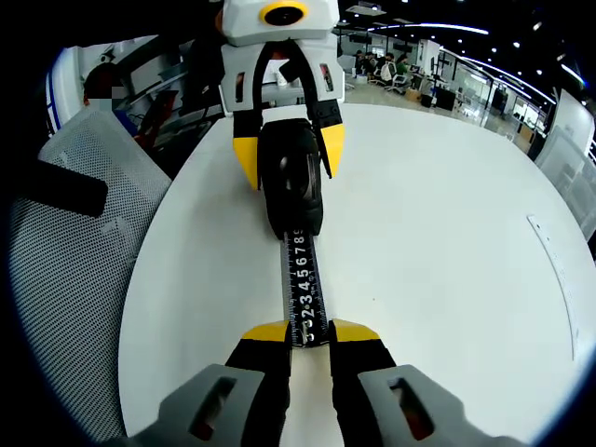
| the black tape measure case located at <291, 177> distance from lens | 5 inches. |
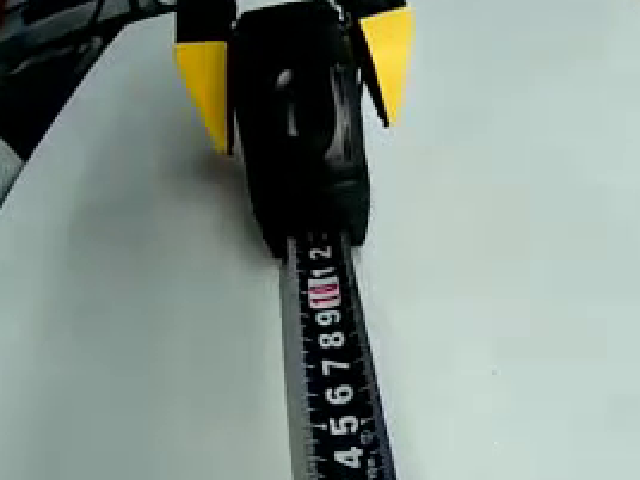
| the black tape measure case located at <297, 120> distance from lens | 7 inches. |
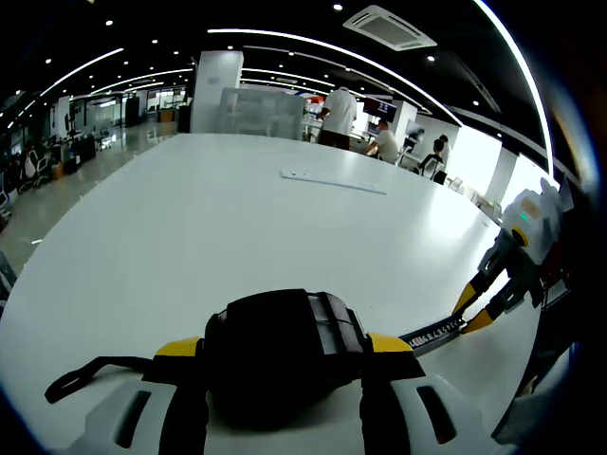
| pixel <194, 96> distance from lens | 134 inches. |
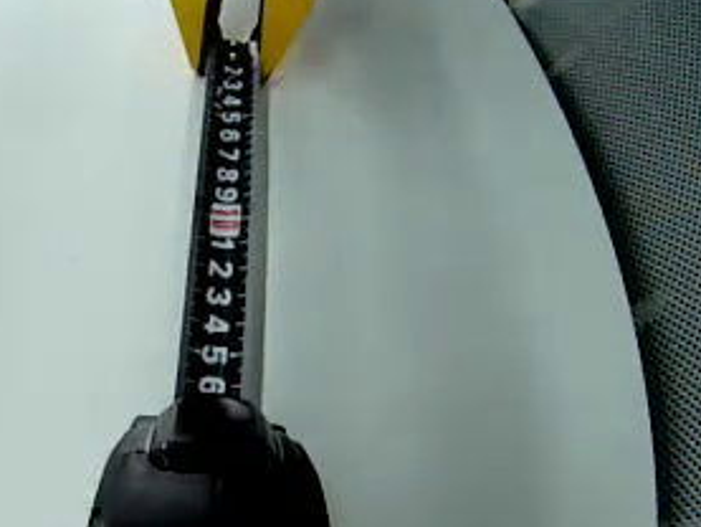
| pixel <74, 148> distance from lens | 8 inches. |
